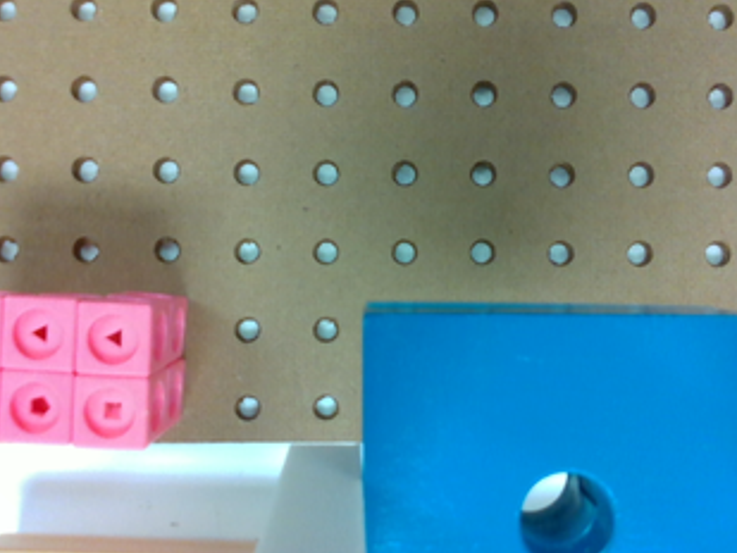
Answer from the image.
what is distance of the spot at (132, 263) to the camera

Roughly 23 cm from the viewpoint.

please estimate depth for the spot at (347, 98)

Around 23 cm.

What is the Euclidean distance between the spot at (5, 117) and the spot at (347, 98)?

Best guess: 11 cm.

